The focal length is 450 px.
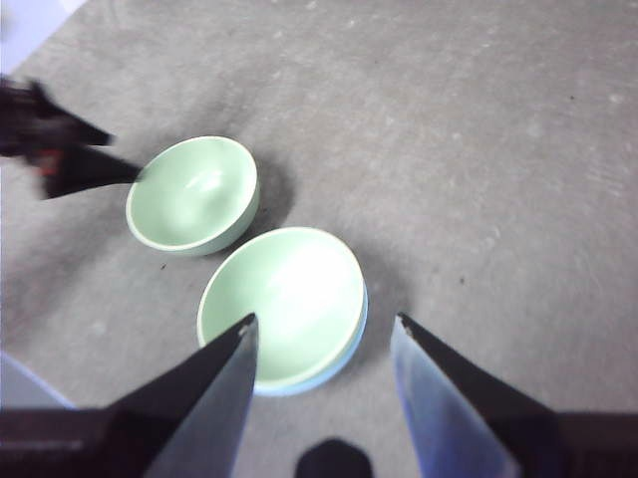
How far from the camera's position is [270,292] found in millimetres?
419

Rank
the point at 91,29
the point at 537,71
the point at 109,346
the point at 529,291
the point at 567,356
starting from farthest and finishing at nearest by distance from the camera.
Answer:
the point at 91,29, the point at 537,71, the point at 109,346, the point at 529,291, the point at 567,356

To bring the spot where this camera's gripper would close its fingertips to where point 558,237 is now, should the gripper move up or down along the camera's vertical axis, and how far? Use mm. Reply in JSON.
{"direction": "up", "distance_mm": 26}

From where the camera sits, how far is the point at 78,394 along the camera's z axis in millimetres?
424

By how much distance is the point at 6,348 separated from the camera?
46.8 centimetres

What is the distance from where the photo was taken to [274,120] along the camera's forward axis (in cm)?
54.9

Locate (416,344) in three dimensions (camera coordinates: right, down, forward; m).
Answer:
(0.022, 0.026, 0.109)

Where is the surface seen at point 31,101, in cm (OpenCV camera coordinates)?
(-24.3, -11.2, 37.0)

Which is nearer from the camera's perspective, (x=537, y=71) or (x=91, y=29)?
(x=537, y=71)

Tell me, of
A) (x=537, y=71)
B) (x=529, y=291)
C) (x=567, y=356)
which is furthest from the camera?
(x=537, y=71)

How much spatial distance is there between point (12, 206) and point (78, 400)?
0.297m

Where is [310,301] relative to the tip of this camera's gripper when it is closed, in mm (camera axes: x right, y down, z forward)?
(-15, 32, 275)

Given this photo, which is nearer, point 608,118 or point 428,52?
point 608,118

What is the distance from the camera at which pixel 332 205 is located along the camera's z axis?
469mm

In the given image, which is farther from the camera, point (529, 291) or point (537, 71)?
point (537, 71)

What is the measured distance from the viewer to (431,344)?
10.9 centimetres

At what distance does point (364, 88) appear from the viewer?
54.2 cm

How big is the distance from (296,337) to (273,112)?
0.296 meters

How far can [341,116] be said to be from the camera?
52.8cm

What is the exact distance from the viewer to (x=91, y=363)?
17.22 inches

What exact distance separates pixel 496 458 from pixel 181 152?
1.543 feet

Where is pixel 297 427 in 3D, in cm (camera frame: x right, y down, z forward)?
(-2.4, 15.6, 36.9)

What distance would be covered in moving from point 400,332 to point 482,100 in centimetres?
43.6

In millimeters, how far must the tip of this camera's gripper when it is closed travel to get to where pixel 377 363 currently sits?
264

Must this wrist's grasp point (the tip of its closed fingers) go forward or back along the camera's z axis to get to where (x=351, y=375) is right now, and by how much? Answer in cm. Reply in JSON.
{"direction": "forward", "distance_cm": 24.7}

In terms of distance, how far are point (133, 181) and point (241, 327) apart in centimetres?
39.7

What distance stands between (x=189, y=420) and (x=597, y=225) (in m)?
0.409
